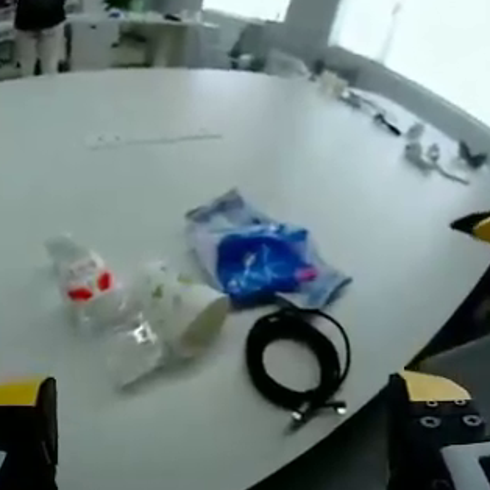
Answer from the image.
The actual length of the white paper cup @ (184,311) is close to 0.087 m.
The white paper cup @ (184,311) measures 0.059 m across.
Seen from the camera, the white paper cup @ (184,311) lies at a depth of 0.278 m.
